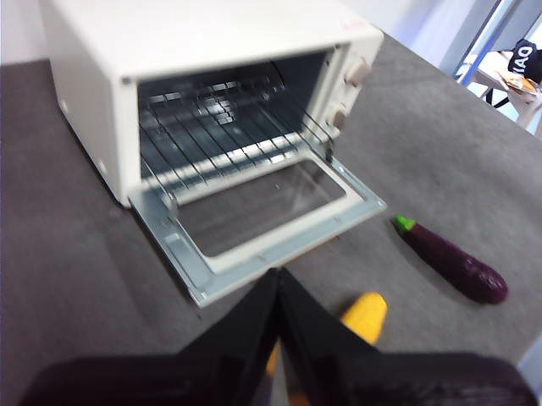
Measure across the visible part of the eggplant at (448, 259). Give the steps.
Physical size ≈ 4.2 cm
Edge pixels: (440, 273), (457, 246)
Size in pixels = sqrt((457 - 440)^2 + (273 - 246)^2) = 32 px
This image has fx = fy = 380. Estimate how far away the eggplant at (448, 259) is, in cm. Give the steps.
Distance from the camera = focal length * physical size / size in pixels = 380 * 4.2 / 32 = 49.9 cm
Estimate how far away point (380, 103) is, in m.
0.80
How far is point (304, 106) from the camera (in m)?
0.57
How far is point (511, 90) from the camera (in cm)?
181.2
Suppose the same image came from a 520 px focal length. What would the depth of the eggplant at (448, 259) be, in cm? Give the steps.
Distance from the camera = focal length * physical size / size in pixels = 520 * 4.2 / 32 = 68.2 cm
